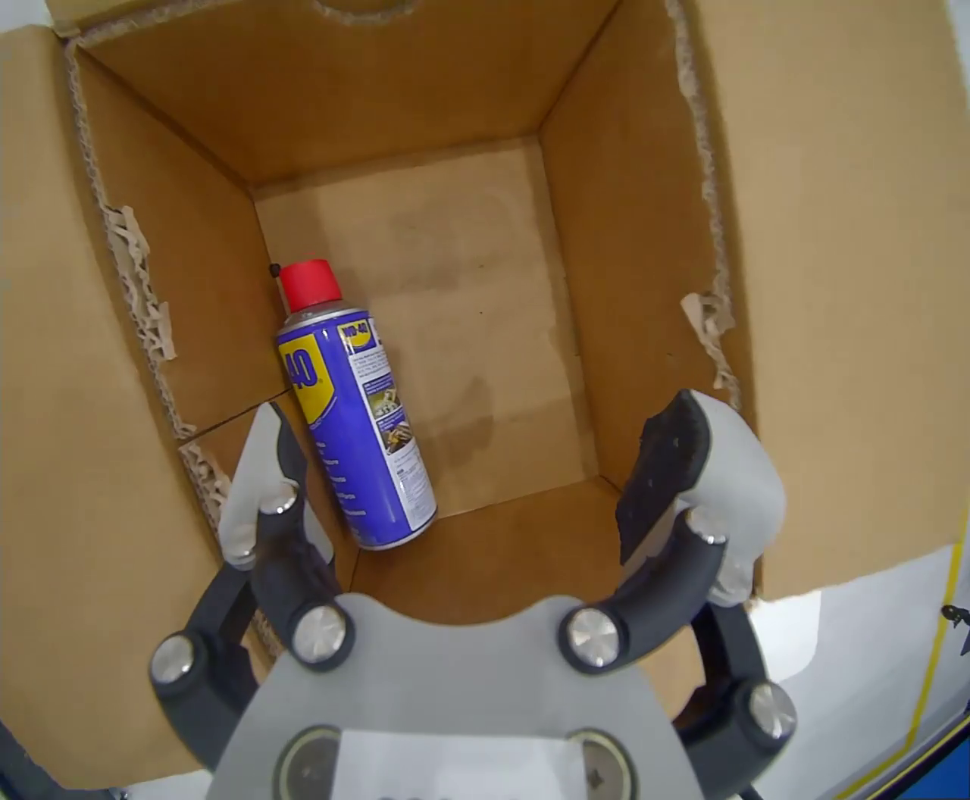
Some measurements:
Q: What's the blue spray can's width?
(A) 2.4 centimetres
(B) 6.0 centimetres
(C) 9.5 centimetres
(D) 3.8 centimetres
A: B
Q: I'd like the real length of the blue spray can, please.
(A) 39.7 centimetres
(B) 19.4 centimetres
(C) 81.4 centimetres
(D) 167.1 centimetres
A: B
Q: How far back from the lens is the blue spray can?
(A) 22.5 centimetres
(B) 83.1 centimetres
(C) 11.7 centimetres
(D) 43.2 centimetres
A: A
